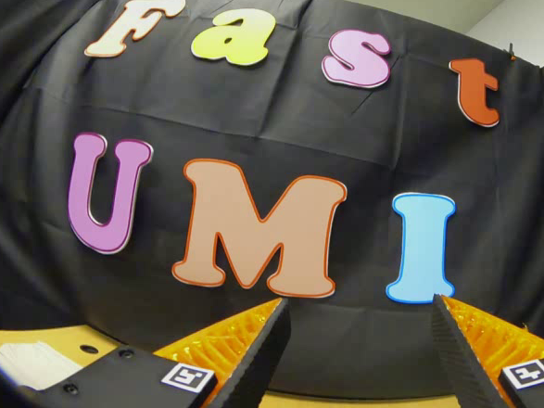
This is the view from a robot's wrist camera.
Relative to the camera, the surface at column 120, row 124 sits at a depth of 24.6 inches.
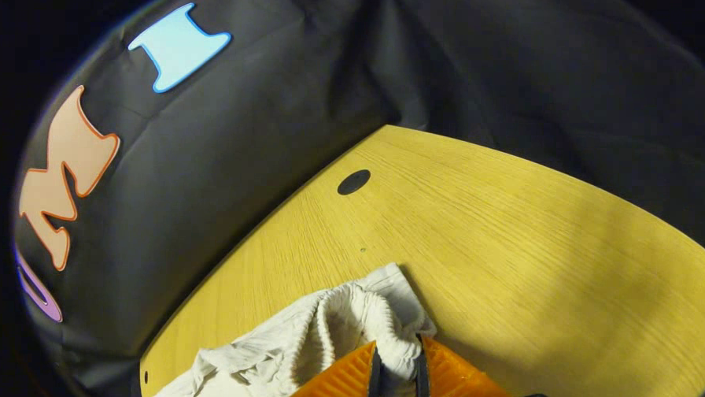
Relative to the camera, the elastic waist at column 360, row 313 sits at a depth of 5.8 inches.
